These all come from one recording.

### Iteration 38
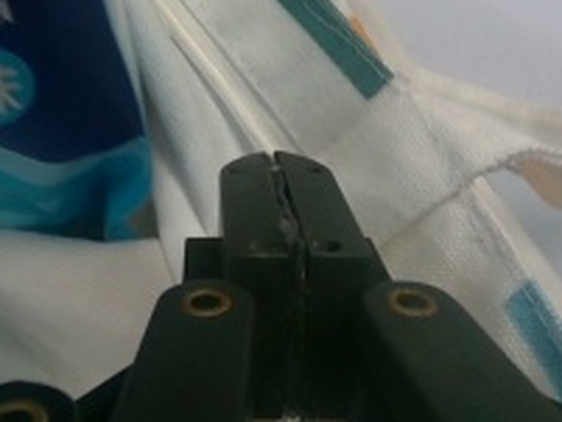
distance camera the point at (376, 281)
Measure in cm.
8.1


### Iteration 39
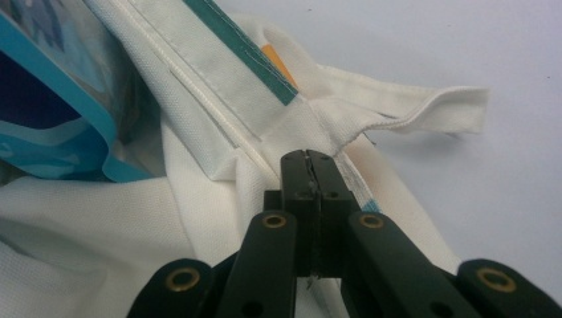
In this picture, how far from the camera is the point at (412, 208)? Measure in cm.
14.2

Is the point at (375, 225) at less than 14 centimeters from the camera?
Yep.

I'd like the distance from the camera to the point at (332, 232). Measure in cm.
7.9

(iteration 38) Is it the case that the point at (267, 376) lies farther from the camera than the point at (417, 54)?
Nope.

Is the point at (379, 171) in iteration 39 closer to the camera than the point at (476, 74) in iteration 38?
Yep.

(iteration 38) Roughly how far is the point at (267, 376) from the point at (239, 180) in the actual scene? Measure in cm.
3.2

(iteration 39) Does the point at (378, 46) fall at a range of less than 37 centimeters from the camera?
Yep.

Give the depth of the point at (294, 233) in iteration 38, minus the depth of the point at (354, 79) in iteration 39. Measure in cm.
-10.3

